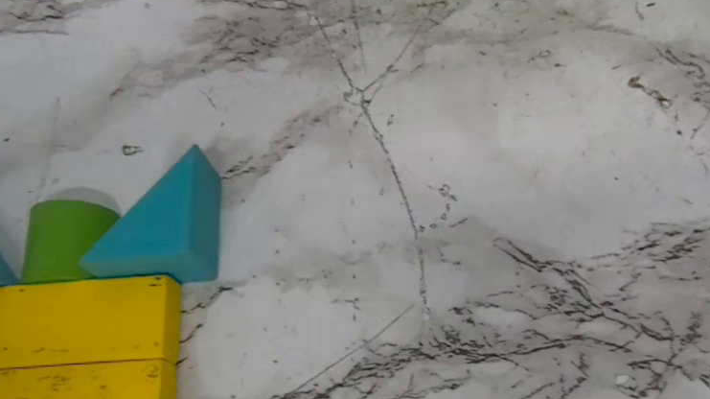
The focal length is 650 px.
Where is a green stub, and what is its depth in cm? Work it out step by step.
Position in the image: (65, 242)
Edges: (66, 281), (76, 198)
Size in pixels = sqrt((76 - 66)^2 + (281 - 198)^2) = 84 px
True size: about 3.1 cm
Distance from the camera = focal length * true size / size in pixels = 650 * 3.1 / 84 = 24.0 cm
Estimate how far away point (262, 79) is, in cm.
28.2
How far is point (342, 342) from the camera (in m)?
0.244
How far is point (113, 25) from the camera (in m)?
0.299
